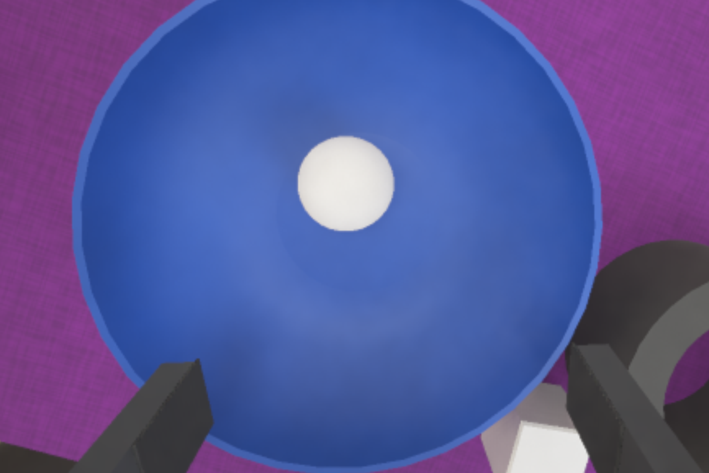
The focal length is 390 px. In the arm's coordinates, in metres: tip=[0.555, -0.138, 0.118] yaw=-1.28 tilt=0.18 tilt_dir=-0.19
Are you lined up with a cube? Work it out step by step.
Cube: at (537, 449)
Spot straight below the gripper: (383, 288)
Error right in the picture ≈ 0.065 m
Error up in the picture ≈ -0.066 m
Picture right, in the arm's axes = (cos(yaw), sin(yaw)) = (cos(-1.28), sin(-1.28)) = (0.287, -0.958)
Picture up, in the arm's axes = (-sin(yaw), cos(yaw)) = (0.958, 0.287)
Move = error right × picture right + error up × picture up = 0.065 × (0.287, -0.958) + (-0.066) × (0.958, 0.287) = (-0.045, -0.081) m
Target = tip + move = (0.555, -0.138) + (-0.045, -0.081) = (0.510, -0.219) m
Length of the move = √((-0.045)² + (-0.081)²) = 0.093 m
Lined up (within 0.02 m)? 0.093 ≥ 0.02, so no
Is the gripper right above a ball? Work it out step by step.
Ball: at (346, 184)
Spot straight below the gripper: (383, 288)
Error right in the picture ≈ -0.012 m
Error up in the picture ≈ 0.058 m
Picture right, in the arm's axes = (cos(yaw), sin(yaw)) = (cos(-1.28), sin(-1.28)) = (0.287, -0.958)
Picture up, in the arm's axes = (-sin(yaw), cos(yaw)) = (0.958, 0.287)
Move = error right × picture right + error up × picture up = -0.012 × (0.287, -0.958) + 0.058 × (0.958, 0.287) = (0.052, 0.028) m
Target = tip + move = (0.555, -0.138) + (0.052, 0.028) = (0.607, -0.110) m
Length of the move = √(0.052² + 0.028²) = 0.059 m
Lined up (within 0.02 m)? 0.059 ≥ 0.02, so no
